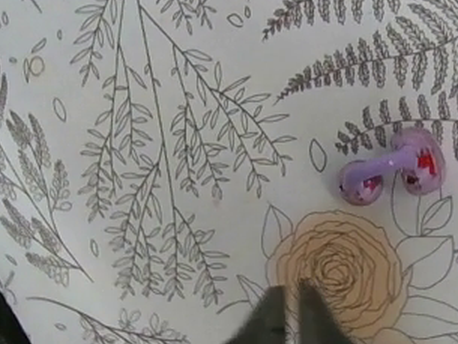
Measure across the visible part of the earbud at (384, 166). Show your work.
Actual size ≈ 2.9 cm
Opposite edges: (340, 175), (443, 156)
Size in the image = √((443 − 340)² + (175 − 156)²) = 105 px
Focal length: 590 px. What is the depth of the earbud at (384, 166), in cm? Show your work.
Distance = focal length × actual size / size in the image = 590 × 2.9 / 105 = 16.3 cm
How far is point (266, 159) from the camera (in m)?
0.17
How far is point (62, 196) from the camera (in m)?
0.20
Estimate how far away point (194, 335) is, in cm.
19.2
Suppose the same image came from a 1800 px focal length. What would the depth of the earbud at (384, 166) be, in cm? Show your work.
Distance = focal length × actual size / size in the image = 1800 × 2.9 / 105 = 49.7 cm
